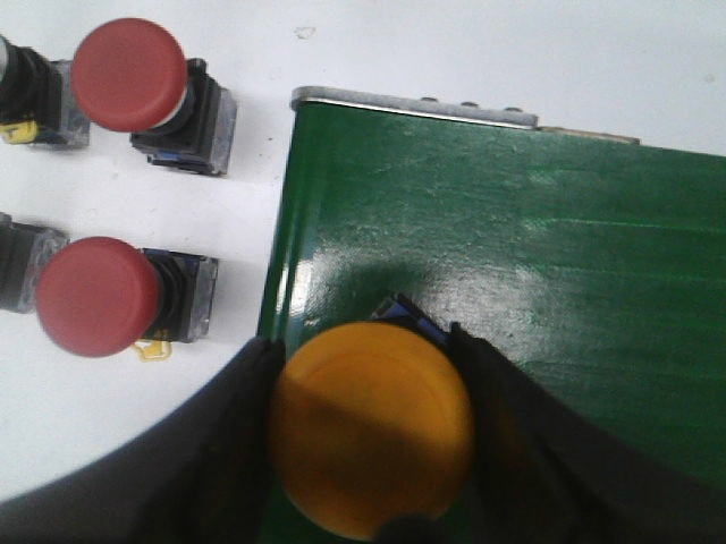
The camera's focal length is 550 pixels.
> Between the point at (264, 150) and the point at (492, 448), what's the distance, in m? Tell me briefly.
Estimated: 0.187 m.
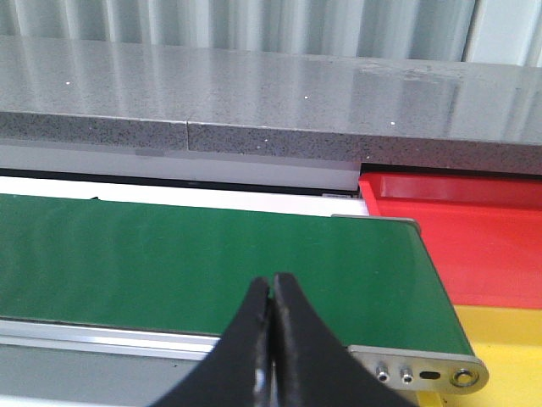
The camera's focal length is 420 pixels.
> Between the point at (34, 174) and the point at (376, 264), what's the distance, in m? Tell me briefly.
Estimated: 0.496 m.
